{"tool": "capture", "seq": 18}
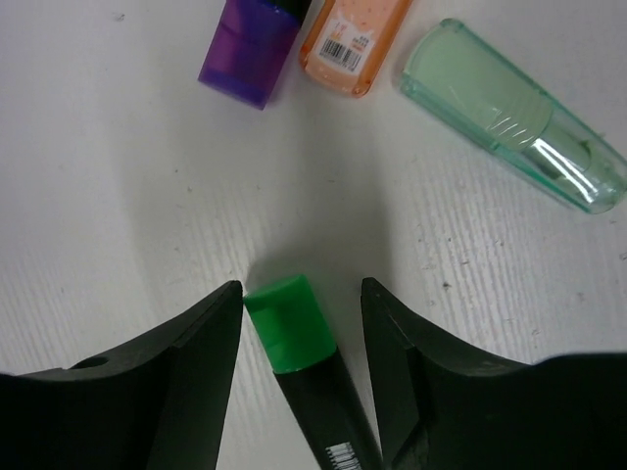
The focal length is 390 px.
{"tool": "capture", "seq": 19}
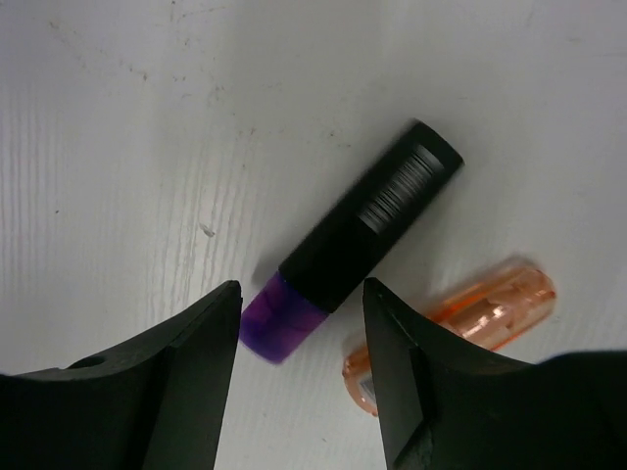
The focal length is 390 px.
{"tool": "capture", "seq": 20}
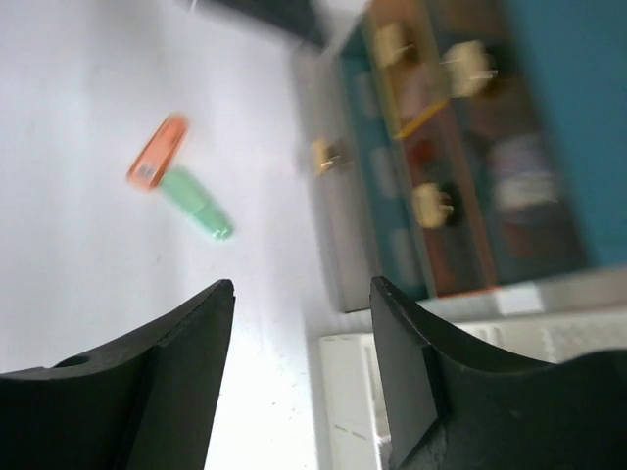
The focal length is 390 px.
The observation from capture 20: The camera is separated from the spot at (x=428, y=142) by 35 centimeters.
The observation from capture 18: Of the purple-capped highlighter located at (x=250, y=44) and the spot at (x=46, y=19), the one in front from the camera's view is the purple-capped highlighter located at (x=250, y=44).
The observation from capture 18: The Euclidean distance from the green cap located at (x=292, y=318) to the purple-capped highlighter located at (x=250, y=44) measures 10 centimeters.
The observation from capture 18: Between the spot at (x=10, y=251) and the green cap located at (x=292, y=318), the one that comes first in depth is the green cap located at (x=292, y=318).
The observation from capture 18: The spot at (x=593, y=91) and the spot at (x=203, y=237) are 15 centimeters apart.
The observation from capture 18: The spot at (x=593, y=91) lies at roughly 13 centimeters from the camera.
